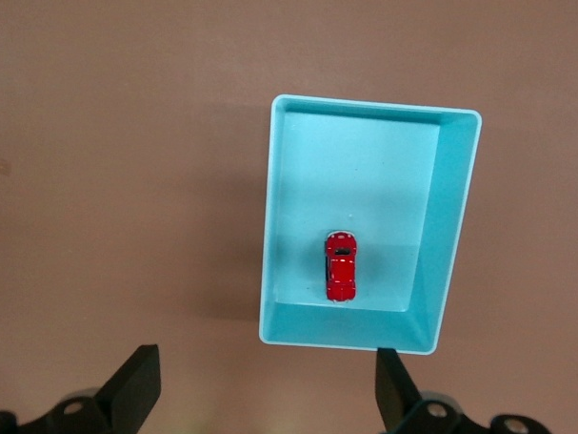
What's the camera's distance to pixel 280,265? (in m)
Approximately 0.575 m.

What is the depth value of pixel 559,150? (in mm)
The depth is 519 mm.

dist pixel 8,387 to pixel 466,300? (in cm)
78.9 cm or so.

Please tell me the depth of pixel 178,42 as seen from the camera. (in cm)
Estimated at 50.0 cm.

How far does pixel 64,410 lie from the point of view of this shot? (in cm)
I'd say 10.4 cm.

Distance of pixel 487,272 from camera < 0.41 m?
No

